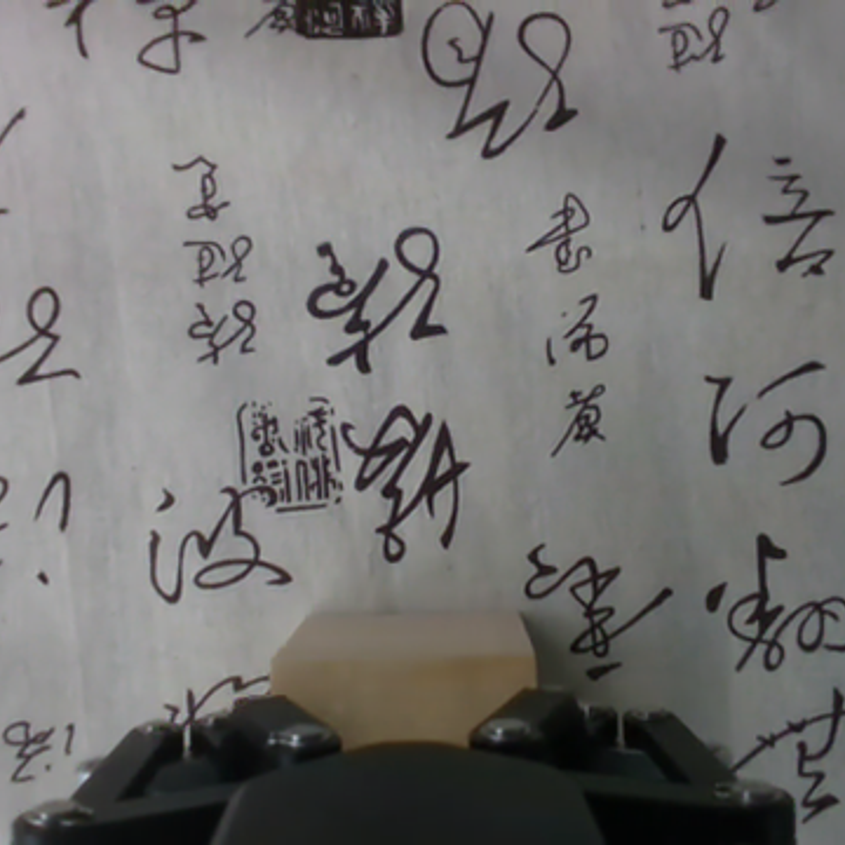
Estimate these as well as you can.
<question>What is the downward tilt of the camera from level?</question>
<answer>88 degrees</answer>
